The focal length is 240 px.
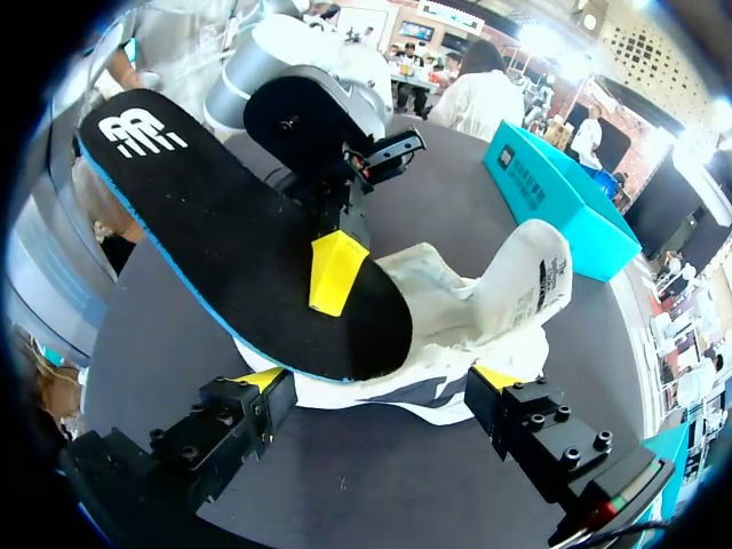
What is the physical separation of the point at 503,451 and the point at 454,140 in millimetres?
752

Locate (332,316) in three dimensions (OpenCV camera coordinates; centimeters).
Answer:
(-2.6, 1.8, 12.2)

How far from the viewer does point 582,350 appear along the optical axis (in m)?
0.274

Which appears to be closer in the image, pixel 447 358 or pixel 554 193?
pixel 447 358

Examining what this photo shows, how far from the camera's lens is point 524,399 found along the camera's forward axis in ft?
0.204

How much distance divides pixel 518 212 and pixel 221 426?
0.510m

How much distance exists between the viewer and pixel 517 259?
0.427 feet

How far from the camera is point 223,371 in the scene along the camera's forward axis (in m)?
0.177

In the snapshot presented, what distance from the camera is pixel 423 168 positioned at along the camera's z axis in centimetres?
44.7

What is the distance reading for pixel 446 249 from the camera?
12.66 inches

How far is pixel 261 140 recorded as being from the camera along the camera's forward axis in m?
0.127

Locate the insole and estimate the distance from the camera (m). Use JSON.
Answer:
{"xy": [219, 219], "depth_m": 0.076}

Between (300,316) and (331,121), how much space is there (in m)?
0.118

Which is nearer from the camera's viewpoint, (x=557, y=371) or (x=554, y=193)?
(x=557, y=371)

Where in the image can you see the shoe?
[480, 315]

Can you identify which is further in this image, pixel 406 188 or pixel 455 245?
pixel 406 188

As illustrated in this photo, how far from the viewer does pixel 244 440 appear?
0.178ft

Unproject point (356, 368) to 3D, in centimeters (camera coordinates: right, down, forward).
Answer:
(-1.4, 4.6, 12.0)

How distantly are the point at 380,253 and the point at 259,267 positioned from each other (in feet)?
0.692
